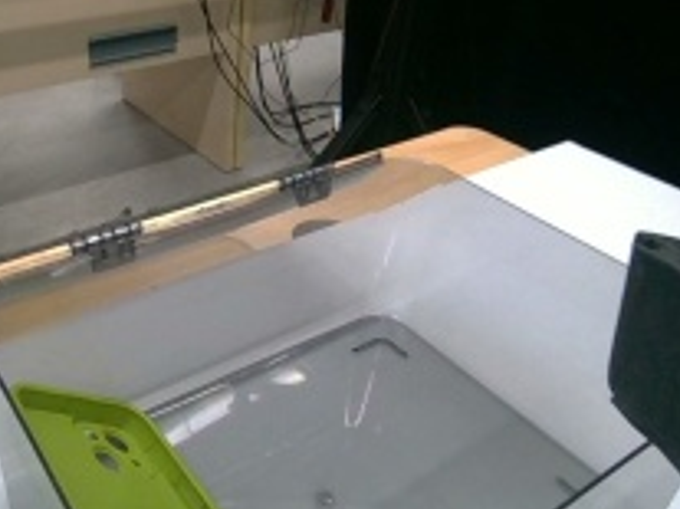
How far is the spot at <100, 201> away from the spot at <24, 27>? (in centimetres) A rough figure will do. It comes to 49 centimetres.
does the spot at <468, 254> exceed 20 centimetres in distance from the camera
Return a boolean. true
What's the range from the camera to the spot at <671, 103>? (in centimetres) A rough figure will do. I'd estimate 128 centimetres.
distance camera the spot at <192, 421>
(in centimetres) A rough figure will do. Around 33 centimetres.
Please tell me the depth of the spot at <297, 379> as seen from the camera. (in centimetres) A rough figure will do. 36 centimetres or so.
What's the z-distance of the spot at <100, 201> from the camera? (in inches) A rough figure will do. The camera is 64 inches from the spot at <100, 201>.
